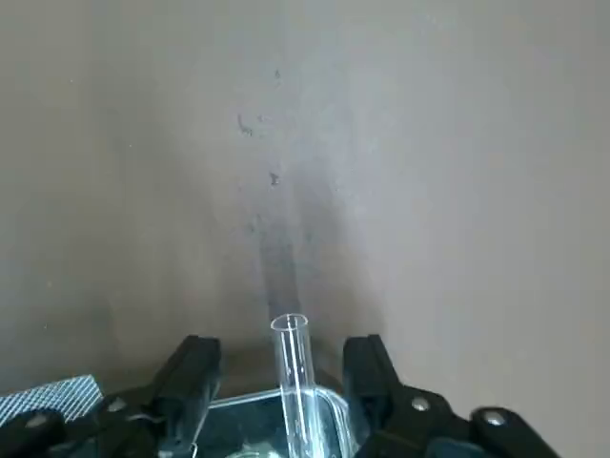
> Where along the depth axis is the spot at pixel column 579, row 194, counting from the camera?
0.219 meters.
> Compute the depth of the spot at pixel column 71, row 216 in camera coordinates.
0.220 meters.
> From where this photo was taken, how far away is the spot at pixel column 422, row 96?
0.218 meters.
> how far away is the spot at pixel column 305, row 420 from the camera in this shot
0.212 meters.
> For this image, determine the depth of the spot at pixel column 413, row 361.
0.222 meters.
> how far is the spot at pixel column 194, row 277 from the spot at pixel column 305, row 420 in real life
0.106 meters.
